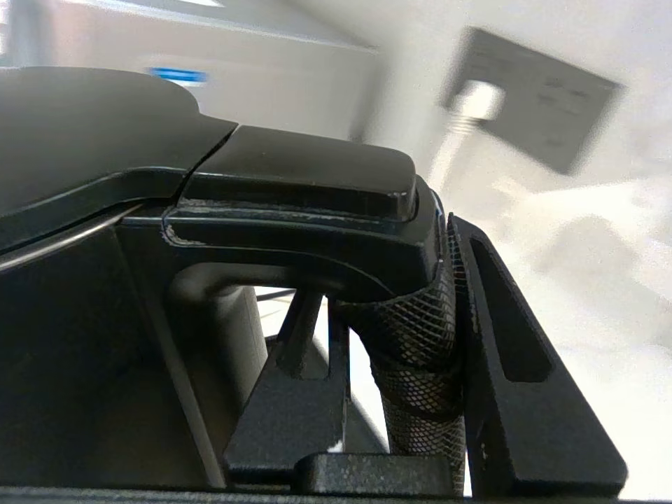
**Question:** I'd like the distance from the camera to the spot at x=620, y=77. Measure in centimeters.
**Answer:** It's 37cm away.

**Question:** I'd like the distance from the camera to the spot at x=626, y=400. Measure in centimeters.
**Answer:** It's 41cm away.

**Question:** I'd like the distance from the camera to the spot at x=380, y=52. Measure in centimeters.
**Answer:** It's 62cm away.

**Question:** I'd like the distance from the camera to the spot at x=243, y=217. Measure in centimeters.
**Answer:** It's 8cm away.

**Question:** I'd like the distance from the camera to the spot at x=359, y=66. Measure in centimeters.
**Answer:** It's 58cm away.

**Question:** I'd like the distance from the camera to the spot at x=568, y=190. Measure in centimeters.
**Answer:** It's 42cm away.

